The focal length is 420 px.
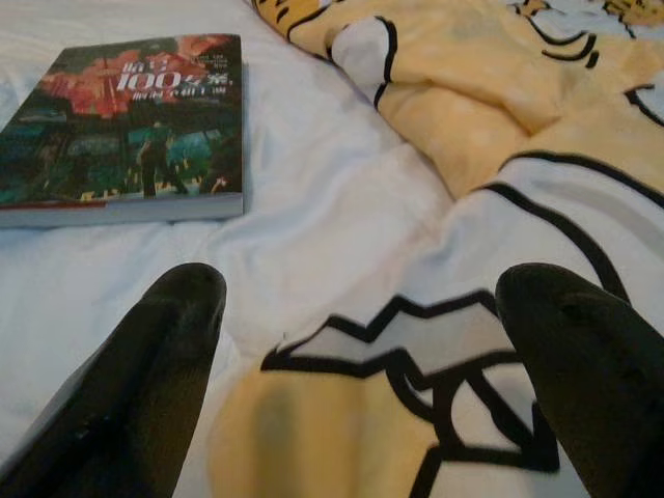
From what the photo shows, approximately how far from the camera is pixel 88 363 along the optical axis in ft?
0.216

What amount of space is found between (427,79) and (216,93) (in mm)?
145

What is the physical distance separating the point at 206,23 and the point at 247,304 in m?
0.348

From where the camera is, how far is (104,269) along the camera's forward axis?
8.10 inches

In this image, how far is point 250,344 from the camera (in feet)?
0.586

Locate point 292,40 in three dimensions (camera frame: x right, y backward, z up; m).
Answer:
(-0.036, -0.386, 0.190)

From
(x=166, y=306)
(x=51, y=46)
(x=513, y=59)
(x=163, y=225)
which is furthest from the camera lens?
(x=51, y=46)

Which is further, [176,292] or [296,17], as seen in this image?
[296,17]

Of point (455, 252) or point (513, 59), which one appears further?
point (513, 59)

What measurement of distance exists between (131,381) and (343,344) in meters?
0.097

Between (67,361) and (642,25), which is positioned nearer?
(67,361)

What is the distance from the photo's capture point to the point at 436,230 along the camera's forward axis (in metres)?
0.181

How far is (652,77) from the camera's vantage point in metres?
0.262

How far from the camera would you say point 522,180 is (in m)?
0.181

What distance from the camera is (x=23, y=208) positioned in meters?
0.211

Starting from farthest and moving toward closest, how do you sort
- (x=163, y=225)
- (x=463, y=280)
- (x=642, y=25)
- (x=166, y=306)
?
1. (x=642, y=25)
2. (x=163, y=225)
3. (x=463, y=280)
4. (x=166, y=306)

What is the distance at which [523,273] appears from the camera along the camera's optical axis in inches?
3.66

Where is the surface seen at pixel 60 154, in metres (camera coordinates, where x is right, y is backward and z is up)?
(-0.158, -0.244, 0.054)

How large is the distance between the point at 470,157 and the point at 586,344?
0.572ft

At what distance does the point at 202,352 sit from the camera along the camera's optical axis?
0.281ft

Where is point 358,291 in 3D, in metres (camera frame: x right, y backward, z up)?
(0.011, -0.168, -0.018)

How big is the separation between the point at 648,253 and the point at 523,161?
0.203 feet

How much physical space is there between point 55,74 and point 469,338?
341 mm
